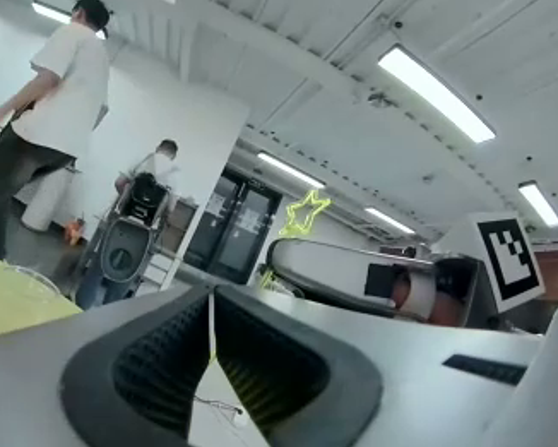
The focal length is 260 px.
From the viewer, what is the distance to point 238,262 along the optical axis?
5161 millimetres

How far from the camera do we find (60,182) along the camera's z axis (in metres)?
1.864

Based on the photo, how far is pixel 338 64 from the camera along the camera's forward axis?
205.9cm

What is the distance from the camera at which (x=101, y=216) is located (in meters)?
2.387

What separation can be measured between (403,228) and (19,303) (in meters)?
5.428

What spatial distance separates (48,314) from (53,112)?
32.54 inches

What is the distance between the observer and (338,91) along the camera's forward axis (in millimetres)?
2165

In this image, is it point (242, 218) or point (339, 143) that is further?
point (242, 218)

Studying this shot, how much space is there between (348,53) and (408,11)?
2.077 feet

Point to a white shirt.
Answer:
(48,129)

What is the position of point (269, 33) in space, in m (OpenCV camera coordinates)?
(-0.001, -1.593, 1.839)

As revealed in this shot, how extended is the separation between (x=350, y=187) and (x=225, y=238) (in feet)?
8.104

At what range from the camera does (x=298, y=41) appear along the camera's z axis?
192.3 centimetres

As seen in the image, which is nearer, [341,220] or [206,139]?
[206,139]

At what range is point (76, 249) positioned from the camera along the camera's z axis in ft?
6.838

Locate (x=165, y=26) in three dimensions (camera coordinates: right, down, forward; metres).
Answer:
(-1.125, -2.077, 2.029)

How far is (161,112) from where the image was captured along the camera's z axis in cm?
262.3

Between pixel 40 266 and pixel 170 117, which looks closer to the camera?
pixel 40 266
